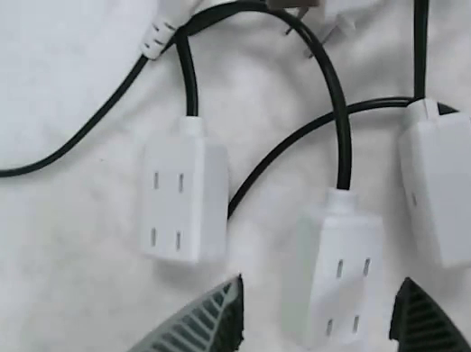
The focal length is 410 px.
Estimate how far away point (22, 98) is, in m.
0.157
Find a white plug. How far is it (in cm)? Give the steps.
Pixel: (332, 270)
Endpoints: (311, 348), (356, 197)
Apparent size = sqrt((356 - 311)^2 + (348 - 197)^2) = 158 px
Actual size: about 4.8 cm
Depth = focal length * actual size / apparent size = 410 * 4.8 / 158 = 12.5 cm
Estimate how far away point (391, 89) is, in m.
0.136
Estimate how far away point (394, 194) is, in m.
0.141
